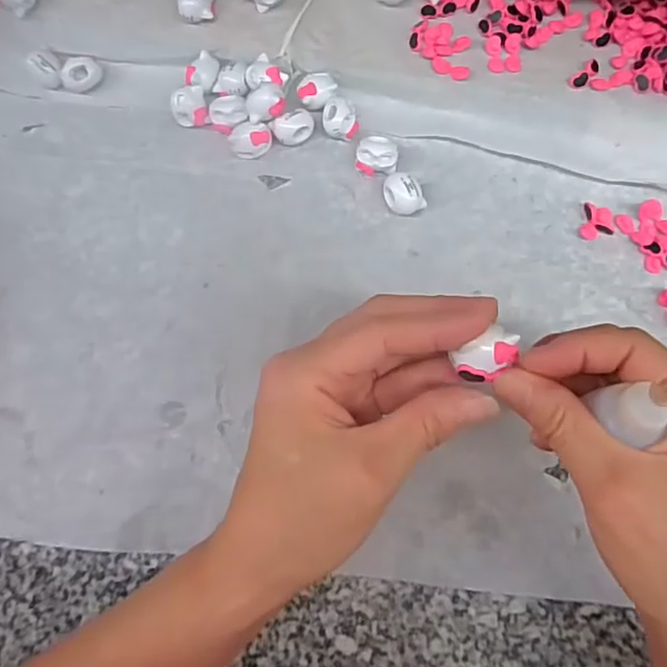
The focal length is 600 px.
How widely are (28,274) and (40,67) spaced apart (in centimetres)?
13.3

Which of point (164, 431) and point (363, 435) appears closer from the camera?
point (363, 435)

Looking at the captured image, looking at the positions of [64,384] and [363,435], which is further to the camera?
[64,384]

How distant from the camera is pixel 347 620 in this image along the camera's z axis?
0.331 m

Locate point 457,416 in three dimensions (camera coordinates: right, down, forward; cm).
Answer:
(4.7, 2.9, 23.3)

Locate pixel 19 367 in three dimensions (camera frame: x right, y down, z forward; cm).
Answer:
(-17.4, 1.4, 35.5)

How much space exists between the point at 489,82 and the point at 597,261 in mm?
129

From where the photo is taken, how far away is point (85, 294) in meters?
0.363

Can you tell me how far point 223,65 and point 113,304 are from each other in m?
0.163

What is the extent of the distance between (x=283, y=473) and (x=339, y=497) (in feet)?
0.069

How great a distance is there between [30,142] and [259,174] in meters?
0.151

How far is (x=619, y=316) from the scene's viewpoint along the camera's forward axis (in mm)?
341

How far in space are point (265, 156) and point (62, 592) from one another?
255 millimetres

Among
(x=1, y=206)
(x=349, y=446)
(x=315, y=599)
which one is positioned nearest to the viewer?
(x=349, y=446)

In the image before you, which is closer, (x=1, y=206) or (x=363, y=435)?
(x=363, y=435)

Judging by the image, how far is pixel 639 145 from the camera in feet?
1.121

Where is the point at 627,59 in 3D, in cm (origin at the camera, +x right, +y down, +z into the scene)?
(18.6, -17.2, 33.8)

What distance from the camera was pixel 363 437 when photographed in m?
0.225

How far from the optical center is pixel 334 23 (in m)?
0.361

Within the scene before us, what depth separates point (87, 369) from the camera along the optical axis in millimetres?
353

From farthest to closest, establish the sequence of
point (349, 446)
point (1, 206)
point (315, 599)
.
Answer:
point (1, 206) > point (315, 599) > point (349, 446)

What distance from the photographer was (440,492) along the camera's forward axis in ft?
1.096

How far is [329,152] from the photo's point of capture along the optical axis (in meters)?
0.366
